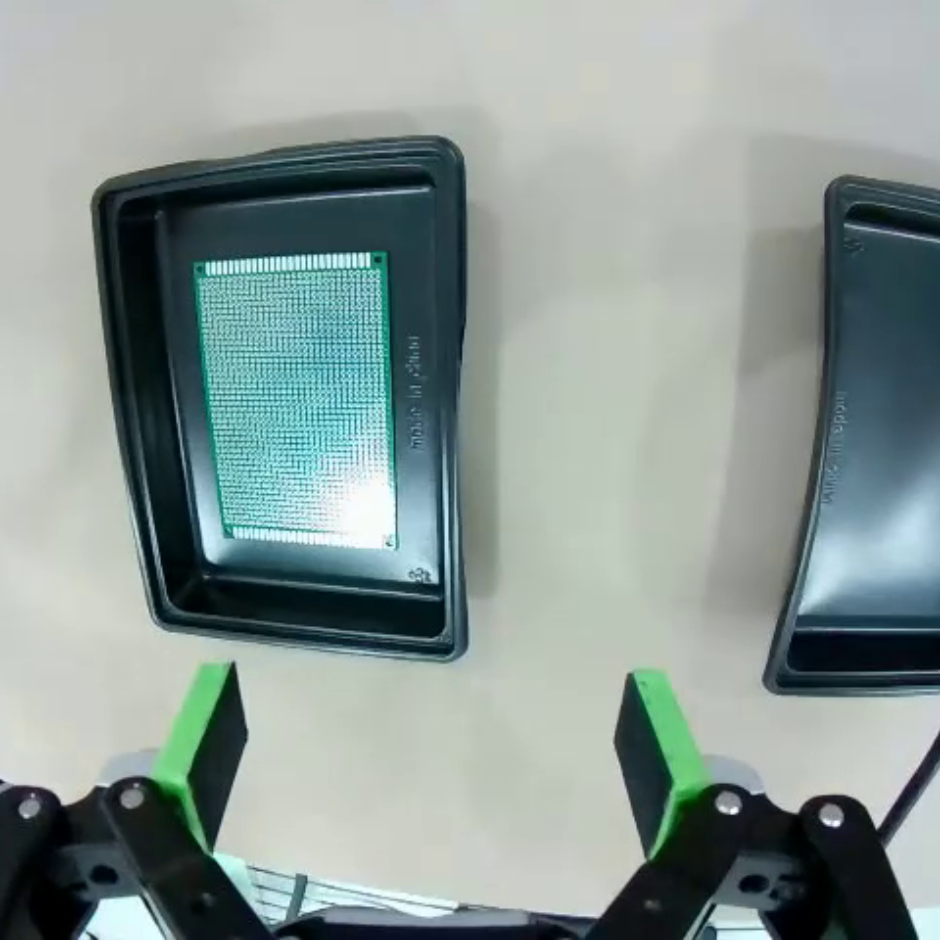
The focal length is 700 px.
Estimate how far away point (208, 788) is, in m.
0.11
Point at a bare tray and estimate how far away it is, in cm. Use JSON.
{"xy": [921, 441], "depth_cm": 22.6}
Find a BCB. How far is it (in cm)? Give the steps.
Location: (298, 396)
Opposite edges: (290, 257), (302, 542)
Apparent span = √((302 − 290)² + (542 − 257)²) = 285 px
True span ≈ 11.8 cm
Distance from the camera = focal length × true span / apparent span = 700 × 11.8 / 285 = 29.0 cm
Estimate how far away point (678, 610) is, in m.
0.27
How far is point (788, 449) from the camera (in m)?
0.24
